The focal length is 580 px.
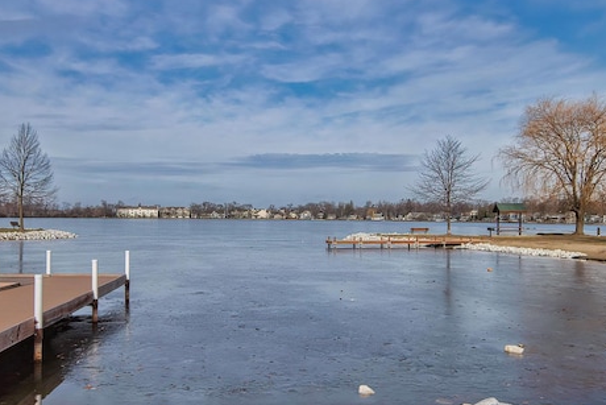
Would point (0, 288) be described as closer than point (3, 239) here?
Yes

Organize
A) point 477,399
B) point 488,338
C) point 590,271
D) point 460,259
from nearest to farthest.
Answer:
point 477,399 < point 488,338 < point 590,271 < point 460,259

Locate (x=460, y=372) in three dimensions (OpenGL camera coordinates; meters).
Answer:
(2.31, -2.51, -8.71)

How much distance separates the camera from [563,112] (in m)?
44.0

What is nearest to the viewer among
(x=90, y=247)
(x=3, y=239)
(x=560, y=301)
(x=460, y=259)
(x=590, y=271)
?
(x=560, y=301)

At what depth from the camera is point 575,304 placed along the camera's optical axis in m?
15.6

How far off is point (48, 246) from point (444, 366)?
3582cm

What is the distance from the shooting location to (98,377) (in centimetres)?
819

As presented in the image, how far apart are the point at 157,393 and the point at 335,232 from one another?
239ft

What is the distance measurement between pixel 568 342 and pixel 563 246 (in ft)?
95.7

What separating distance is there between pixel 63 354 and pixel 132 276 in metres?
11.1

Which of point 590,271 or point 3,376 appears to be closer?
point 3,376

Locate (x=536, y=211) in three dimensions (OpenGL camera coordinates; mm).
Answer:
(19667, -803, -50518)

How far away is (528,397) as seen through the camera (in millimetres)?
7515

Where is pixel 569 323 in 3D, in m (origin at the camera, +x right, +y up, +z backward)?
(5.67, -2.59, -12.77)

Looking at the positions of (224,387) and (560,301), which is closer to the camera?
(224,387)

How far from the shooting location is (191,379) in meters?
8.09

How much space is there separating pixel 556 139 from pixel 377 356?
3936cm

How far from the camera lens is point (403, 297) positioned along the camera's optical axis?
16.4 metres

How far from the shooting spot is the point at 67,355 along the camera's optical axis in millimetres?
9681

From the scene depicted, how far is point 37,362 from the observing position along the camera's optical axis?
906cm

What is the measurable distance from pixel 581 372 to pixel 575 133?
3887cm

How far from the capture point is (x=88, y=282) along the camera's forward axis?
47.5 ft
